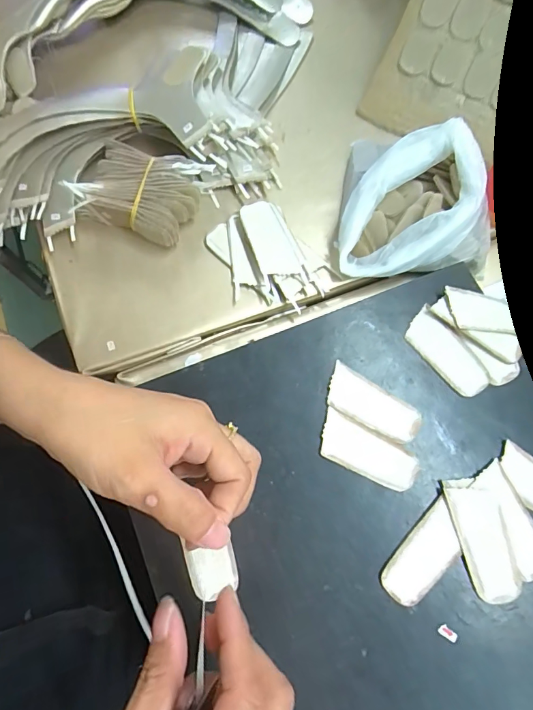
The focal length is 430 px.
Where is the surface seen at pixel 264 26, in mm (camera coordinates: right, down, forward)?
(-2, -323, 424)

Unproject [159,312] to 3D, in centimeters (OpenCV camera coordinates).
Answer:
(-8.6, -3.4, 34.8)

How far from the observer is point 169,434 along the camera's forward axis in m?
0.209

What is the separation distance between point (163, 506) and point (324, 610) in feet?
0.496

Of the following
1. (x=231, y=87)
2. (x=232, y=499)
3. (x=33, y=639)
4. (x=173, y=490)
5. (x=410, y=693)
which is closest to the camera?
(x=173, y=490)

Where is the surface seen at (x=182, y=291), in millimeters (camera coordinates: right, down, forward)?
(-69, -52, 355)

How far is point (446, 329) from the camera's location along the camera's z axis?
0.324m

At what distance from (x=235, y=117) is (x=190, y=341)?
19.1cm

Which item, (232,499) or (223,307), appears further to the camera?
(223,307)

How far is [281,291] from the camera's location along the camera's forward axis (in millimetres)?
348

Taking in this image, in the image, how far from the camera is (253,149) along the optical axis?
0.369 metres

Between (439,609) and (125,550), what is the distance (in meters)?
0.217

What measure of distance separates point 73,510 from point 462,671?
12.76 inches

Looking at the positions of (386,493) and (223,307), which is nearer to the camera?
(386,493)

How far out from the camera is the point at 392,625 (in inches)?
10.72

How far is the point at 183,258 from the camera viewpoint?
365 millimetres

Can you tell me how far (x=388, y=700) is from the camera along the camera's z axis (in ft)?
0.852

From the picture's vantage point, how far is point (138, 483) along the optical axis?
0.192 meters

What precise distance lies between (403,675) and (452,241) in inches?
11.77

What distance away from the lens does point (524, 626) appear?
0.272 metres

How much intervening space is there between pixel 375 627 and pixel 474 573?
7.2 centimetres

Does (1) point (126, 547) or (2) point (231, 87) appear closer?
(1) point (126, 547)

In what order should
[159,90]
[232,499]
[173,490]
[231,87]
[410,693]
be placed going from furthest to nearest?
[231,87]
[159,90]
[410,693]
[232,499]
[173,490]
